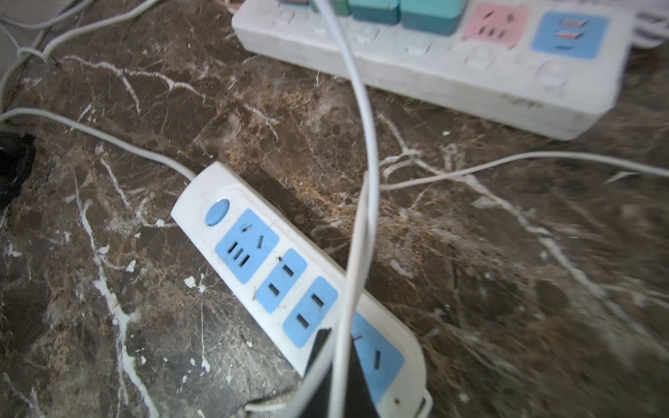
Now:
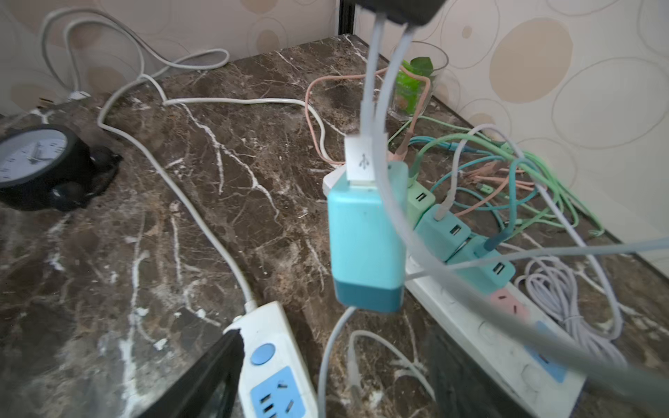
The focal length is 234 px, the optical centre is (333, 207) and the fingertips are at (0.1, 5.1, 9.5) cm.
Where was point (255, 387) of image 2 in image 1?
[219, 243]
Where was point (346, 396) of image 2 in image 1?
[335, 219]
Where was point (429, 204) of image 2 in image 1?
out of view
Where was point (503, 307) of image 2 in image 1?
[492, 23]
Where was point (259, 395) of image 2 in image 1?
[224, 248]
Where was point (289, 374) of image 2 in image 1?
[251, 214]
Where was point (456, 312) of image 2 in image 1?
[432, 60]
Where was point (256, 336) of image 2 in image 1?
[203, 199]
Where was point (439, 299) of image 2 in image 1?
[407, 59]
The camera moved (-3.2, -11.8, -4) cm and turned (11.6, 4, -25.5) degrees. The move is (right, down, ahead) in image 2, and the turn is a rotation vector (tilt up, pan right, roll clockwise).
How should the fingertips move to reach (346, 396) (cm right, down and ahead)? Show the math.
In image 1: (335, 219)
Lens distortion: small, but non-square pixels can throw off triangulation
Estimated depth ≈ 20.7 cm
Right of the camera ≈ 1.1 cm
Down from the camera ≈ 15.6 cm
From the fingertips = (right, down, depth) − fingertips = (1.1, 15.6, 20.7) − (0.1, 5.1, 9.5) = (1.0, 10.5, 11.2) cm
Between the fingers? no
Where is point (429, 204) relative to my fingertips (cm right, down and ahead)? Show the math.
In image 1: out of view, so can't triangulate
Estimated depth ≈ 22.7 cm
Right of the camera = (x − centre x) × depth ÷ focal length = (429 − 333) × 22.7 ÷ 234 = 9.3 cm
Down from the camera = (y − centre y) × depth ÷ focal length = (204 − 207) × 22.7 ÷ 234 = -0.3 cm
From the fingertips = (right, down, depth) − fingertips = (9.3, -0.3, 22.7) − (0.1, 5.1, 9.5) = (9.2, -5.4, 13.2) cm
Between the fingers? no
